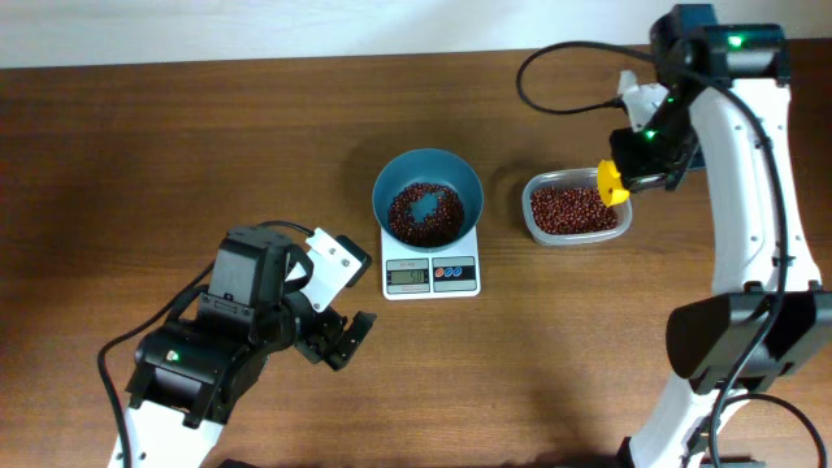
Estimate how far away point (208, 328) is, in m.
0.510
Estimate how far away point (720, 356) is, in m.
0.479
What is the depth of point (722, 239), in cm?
49.6
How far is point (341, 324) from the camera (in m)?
0.603
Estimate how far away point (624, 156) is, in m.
0.667
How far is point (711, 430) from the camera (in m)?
0.585
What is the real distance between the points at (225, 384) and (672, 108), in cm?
48.1
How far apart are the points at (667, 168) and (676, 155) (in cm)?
2.9
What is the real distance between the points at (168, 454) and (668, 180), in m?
0.567
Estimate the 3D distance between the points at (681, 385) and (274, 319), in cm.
38.4
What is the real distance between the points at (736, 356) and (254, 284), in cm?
40.1
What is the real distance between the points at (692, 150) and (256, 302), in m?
0.464
